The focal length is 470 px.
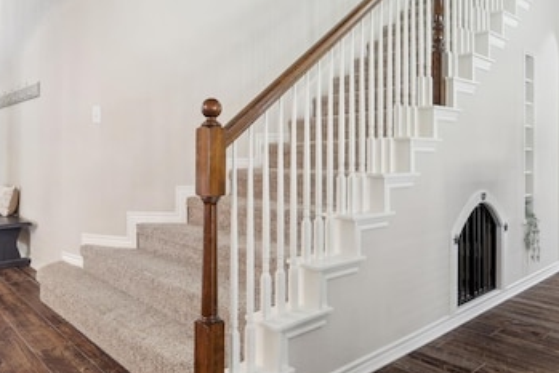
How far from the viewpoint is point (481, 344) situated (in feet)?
9.47

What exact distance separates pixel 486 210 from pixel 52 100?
3559 mm

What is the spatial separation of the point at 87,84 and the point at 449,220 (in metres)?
2.78

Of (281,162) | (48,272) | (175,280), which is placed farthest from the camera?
(48,272)

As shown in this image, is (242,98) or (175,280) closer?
(175,280)

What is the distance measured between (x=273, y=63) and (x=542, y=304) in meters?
2.62

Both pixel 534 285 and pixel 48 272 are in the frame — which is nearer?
pixel 48 272

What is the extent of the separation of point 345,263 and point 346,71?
6.86 feet

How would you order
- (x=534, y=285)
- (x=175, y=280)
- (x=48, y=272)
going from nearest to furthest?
(x=175, y=280)
(x=48, y=272)
(x=534, y=285)

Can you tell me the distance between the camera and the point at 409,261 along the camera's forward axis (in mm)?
2701

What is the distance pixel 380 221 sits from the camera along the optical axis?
96.7 inches

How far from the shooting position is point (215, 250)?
5.95 feet

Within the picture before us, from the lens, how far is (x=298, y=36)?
370 centimetres

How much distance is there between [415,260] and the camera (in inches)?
108

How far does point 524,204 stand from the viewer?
4029 mm

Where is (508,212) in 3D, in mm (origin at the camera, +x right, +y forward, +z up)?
(1697, 3763, -175)

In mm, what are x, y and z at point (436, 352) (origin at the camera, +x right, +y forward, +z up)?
(838, 2754, -897)

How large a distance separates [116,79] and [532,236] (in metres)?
3.55

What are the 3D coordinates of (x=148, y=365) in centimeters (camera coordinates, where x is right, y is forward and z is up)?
(-62, 219, -82)

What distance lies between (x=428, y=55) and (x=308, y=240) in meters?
1.48

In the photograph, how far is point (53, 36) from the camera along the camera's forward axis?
3.83 m

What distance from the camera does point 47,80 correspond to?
3900 mm

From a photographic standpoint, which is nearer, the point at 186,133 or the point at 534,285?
the point at 186,133
